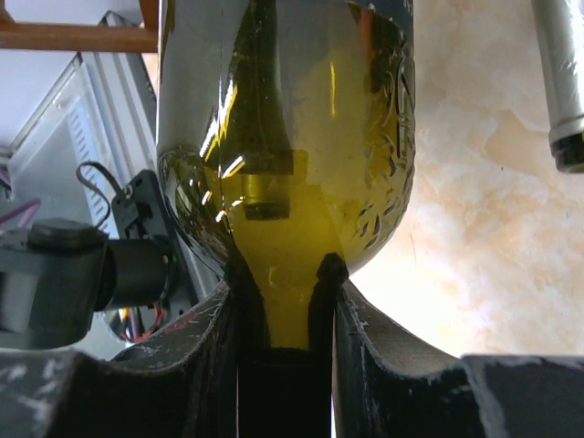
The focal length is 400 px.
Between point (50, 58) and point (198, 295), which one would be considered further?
point (50, 58)

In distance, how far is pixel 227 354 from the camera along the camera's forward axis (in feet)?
0.24

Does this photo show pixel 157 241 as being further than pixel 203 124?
Yes

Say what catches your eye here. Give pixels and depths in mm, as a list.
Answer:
- wine bottle [287, 119]: 96 mm

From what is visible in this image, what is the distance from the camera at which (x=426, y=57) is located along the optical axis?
253 millimetres

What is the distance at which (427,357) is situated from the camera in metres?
0.07

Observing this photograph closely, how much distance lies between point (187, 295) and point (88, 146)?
0.24 metres

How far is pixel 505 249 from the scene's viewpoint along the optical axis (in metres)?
0.22

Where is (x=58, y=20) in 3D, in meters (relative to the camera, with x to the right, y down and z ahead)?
(-0.267, -0.227, 0.454)

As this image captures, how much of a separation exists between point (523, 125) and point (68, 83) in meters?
0.51

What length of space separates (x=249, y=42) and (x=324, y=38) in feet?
0.06

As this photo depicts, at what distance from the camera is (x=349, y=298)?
0.353 feet

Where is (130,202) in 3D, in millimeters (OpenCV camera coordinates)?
(-163, -17, 402)

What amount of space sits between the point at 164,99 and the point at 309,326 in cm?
7.3

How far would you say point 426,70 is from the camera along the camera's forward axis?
0.829 ft

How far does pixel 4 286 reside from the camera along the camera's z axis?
25.5cm

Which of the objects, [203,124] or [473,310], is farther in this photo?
[473,310]

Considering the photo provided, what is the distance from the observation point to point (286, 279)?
10.4 centimetres
